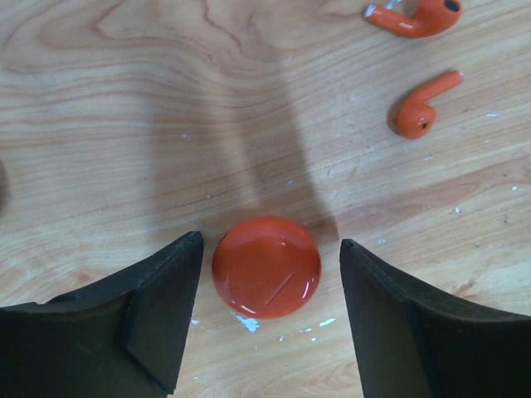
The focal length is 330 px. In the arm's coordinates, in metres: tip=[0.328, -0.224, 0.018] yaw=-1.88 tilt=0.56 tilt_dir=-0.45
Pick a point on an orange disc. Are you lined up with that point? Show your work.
Orange disc: at (266, 264)
Where the gripper would land: (269, 242)
Gap right in the image ≈ -0.002 m
Gap up in the image ≈ -0.004 m
Image right, in the arm's axes = (cos(yaw), sin(yaw)) = (cos(-1.88), sin(-1.88)) = (-0.304, -0.953)
Image up, in the arm's axes = (-sin(yaw), cos(yaw)) = (0.953, -0.304)
Move = gap right × image right + gap up × image up = -0.002 × (-0.304, -0.953) + (-0.004) × (0.953, -0.304) = (-0.003, 0.003) m
Goal = tip + move = (0.328, -0.224) + (-0.003, 0.003) = (0.325, -0.221) m
Length of the move = √((-0.003)² + 0.003²) = 0.004 m
Lined up (within 0.02 m)? 0.004 < 0.02, so yes
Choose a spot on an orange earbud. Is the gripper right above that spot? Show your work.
Orange earbud: at (436, 16)
Where the gripper would land: (269, 242)
Gap right in the image ≈ 0.057 m
Gap up in the image ≈ 0.093 m
Image right, in the arm's axes = (cos(yaw), sin(yaw)) = (cos(-1.88), sin(-1.88)) = (-0.304, -0.953)
Image up, in the arm's axes = (-sin(yaw), cos(yaw)) = (0.953, -0.304)
Move = gap right × image right + gap up × image up = 0.057 × (-0.304, -0.953) + 0.093 × (0.953, -0.304) = (0.071, -0.083) m
Goal = tip + move = (0.328, -0.224) + (0.071, -0.083) = (0.399, -0.307) m
Length of the move = √(0.071² + (-0.083)²) = 0.109 m
Lined up (within 0.02 m)? 0.109 ≥ 0.02, so no
